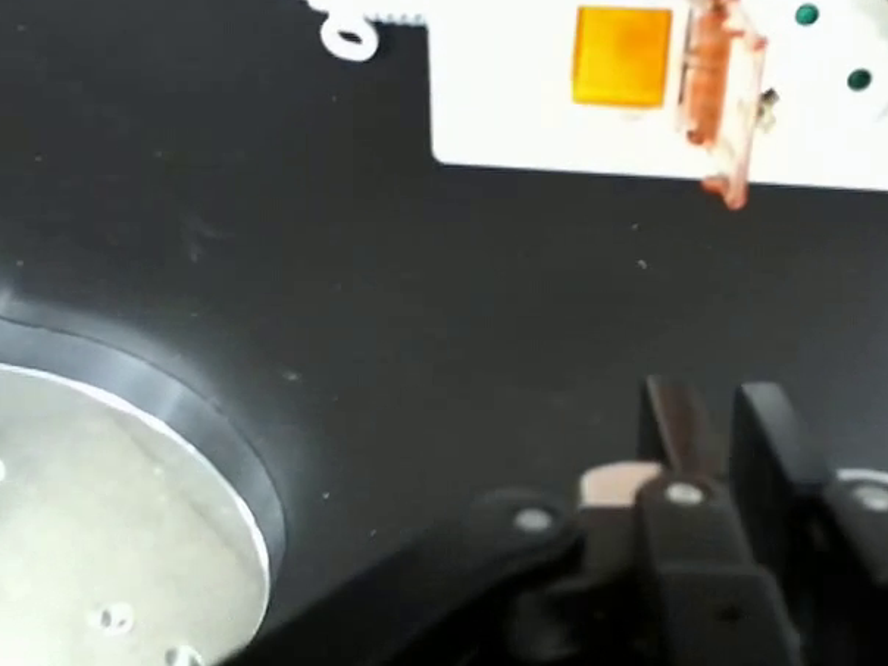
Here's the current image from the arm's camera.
Depth-wise, of the orange switch button at x=624, y=58 and the rounded metal plate at x=18, y=532, the nearer is the orange switch button.
From the image, the width of the orange switch button at x=624, y=58 is estimated at 2.0 cm.
